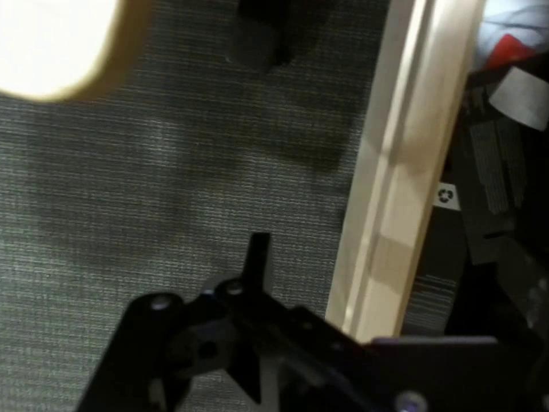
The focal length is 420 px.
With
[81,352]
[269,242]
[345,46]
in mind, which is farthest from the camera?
[81,352]

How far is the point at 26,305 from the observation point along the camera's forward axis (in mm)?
994

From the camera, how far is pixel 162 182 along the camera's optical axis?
2.982ft

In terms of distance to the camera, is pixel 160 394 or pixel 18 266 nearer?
pixel 160 394

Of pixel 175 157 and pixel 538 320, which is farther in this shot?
pixel 175 157

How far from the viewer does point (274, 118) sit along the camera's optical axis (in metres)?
0.87

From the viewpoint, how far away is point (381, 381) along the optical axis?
0.07 meters

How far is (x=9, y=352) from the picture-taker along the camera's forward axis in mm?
1029

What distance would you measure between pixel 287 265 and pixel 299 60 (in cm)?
43.6

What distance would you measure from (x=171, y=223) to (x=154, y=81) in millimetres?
294

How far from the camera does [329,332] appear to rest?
0.293 feet

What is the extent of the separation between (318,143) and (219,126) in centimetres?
20.6

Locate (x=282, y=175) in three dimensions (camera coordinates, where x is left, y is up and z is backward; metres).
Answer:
(-0.017, 0.065, -0.889)

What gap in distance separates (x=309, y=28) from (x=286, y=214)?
0.38 meters

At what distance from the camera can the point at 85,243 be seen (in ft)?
3.12

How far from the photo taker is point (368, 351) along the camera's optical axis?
3.30 inches

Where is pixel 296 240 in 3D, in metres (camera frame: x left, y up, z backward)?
(-0.049, -0.075, -0.920)

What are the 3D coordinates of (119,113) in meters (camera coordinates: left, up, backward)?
(0.311, 0.188, -0.878)

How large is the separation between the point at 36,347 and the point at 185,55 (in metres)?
0.74

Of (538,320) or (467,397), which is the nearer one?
(467,397)

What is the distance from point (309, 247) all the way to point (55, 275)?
22.17 inches

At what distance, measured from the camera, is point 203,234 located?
0.93m

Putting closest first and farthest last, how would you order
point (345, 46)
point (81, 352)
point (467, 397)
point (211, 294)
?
point (467, 397) < point (211, 294) < point (345, 46) < point (81, 352)
